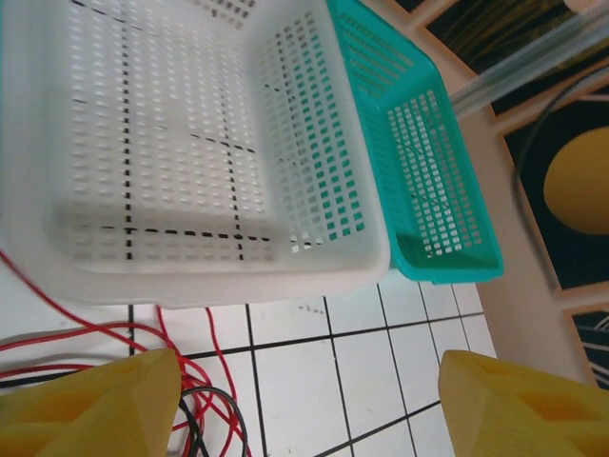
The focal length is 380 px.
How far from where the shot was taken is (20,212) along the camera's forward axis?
0.150 meters

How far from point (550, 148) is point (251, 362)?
66.1 cm

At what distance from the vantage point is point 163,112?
335 millimetres

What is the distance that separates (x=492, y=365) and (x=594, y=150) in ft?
2.384

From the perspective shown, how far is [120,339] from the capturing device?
252 millimetres

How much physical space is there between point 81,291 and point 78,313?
0.106 metres

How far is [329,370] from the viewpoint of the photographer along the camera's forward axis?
0.372 metres

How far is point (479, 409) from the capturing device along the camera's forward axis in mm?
75

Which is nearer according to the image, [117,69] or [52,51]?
[52,51]

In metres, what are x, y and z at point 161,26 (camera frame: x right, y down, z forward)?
(-0.139, -0.201, 0.367)

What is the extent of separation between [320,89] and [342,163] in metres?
0.085

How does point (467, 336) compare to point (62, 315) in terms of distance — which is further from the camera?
point (467, 336)

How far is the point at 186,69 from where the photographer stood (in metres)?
0.370

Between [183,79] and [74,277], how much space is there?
0.877ft

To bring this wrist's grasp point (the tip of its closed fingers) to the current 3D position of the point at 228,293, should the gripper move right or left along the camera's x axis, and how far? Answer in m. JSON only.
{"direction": "left", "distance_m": 0.041}

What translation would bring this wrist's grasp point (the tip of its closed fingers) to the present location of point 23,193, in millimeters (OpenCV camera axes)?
(-117, -49, 60)

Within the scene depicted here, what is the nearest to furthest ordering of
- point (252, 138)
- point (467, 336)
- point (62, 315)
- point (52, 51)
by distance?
point (62, 315), point (52, 51), point (252, 138), point (467, 336)

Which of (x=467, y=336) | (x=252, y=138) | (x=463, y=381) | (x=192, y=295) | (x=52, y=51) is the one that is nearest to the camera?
(x=463, y=381)

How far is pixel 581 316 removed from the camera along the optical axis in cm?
61.7

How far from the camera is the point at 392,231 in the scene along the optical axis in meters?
0.332

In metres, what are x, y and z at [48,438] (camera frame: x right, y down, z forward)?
(-0.040, 0.032, 0.058)

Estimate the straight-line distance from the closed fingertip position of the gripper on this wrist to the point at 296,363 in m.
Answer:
0.270

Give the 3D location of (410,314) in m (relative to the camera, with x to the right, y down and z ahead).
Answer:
(0.143, 0.112, 0.499)

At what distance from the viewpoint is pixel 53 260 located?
0.502 ft

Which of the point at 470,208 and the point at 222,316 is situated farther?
the point at 470,208

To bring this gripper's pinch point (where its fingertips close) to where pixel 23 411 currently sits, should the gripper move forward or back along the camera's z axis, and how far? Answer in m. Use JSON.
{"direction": "back", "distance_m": 0.030}

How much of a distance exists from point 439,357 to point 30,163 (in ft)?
1.667
